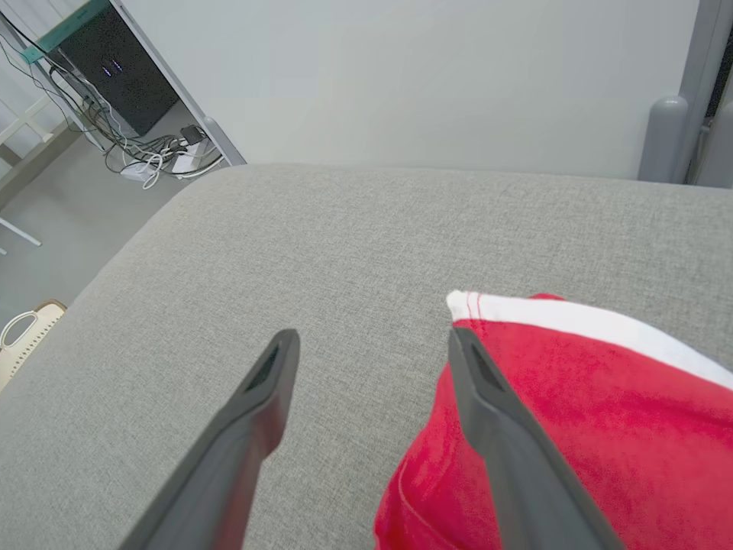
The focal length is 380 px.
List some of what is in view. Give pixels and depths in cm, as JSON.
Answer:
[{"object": "garment", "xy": [603, 405], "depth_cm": 15.9}]

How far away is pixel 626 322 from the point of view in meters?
0.177

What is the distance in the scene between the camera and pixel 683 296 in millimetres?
188

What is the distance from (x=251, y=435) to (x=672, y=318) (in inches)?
8.06

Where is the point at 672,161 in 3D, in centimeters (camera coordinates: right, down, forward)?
(41.1, -15.3, 51.0)

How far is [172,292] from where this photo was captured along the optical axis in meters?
0.366

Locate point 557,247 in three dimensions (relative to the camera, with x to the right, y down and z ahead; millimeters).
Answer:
(120, -17, 238)

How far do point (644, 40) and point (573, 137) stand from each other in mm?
147

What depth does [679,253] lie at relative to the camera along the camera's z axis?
207 millimetres

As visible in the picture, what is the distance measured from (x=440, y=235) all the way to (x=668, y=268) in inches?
5.43

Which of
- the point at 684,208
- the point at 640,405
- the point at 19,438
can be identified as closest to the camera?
the point at 640,405

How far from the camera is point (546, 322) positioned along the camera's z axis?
0.192 m

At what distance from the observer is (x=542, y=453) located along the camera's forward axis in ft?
0.211

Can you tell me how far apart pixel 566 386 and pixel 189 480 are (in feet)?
0.532

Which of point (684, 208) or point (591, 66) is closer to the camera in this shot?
point (684, 208)

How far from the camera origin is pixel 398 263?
0.277m

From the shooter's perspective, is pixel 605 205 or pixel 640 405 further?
pixel 605 205

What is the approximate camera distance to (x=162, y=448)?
243mm
